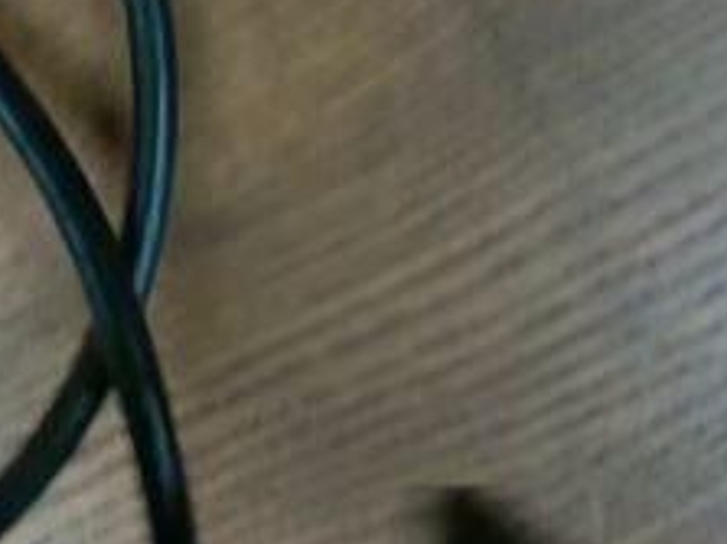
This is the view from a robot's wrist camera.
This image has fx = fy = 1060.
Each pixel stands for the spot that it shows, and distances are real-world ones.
Prompt: What's the length of the vector from pixel <431, 229> to pixel <526, 301>?
Response: Roughly 16 mm.

Prompt: what depth is pixel <614, 252> at
Response: Roughly 144 mm.

Prompt: distance camera pixel <431, 229>
Response: Roughly 138 mm.

Prompt: Depth reading at pixel <8, 369>?
Response: Roughly 131 mm.

Prompt: Could you estimate how far pixel <526, 301> is from the camera?
Response: Roughly 143 mm.

Prompt: How far from the camera would you say pixel <89, 96> is?
Response: Roughly 126 mm.

Prompt: From where this photo was taken, how far away is pixel <187, 14>?
Response: Roughly 127 mm.

Prompt: Give the depth of pixel <60, 291> relative to the camera.
Response: Roughly 130 mm.

